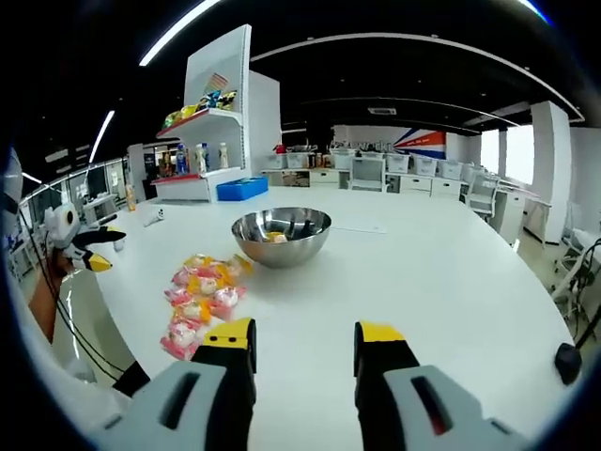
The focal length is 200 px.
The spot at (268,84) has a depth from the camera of 285.0 centimeters.
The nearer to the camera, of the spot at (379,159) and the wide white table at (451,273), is the wide white table at (451,273).
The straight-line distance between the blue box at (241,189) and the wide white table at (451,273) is 95.8 centimeters.
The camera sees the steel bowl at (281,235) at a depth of 45.6 centimeters.
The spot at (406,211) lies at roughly 73.4 centimeters from the camera.
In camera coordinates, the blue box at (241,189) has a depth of 97.3 centimeters.
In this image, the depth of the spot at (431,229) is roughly 55.8 centimeters.
